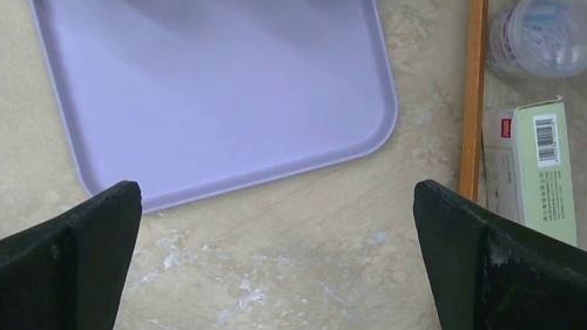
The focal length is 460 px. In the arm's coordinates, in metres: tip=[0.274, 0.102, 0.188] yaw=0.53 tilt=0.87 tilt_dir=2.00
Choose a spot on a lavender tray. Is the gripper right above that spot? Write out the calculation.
Lavender tray: pixel (227, 72)
Spot straight below the gripper: (248, 156)
Offset right in the picture ≈ -0.014 m
Offset up in the picture ≈ 0.058 m
Picture right, in the arm's axes = (cos(yaw), sin(yaw)) = (cos(0.53), sin(0.53)) = (0.863, 0.506)
Picture up, in the arm's axes = (-sin(yaw), cos(yaw)) = (-0.506, 0.863)
Move = offset right · picture right + offset up · picture up = -0.014 · (0.863, 0.506) + 0.058 · (-0.506, 0.863) = (-0.041, 0.043) m
Target = tip + move = (0.274, 0.102) + (-0.041, 0.043) = (0.233, 0.145) m
Length of the move = √((-0.041)² + 0.043²) = 0.059 m
Lined up (within 0.02 m)? 0.059 ≥ 0.02, so no
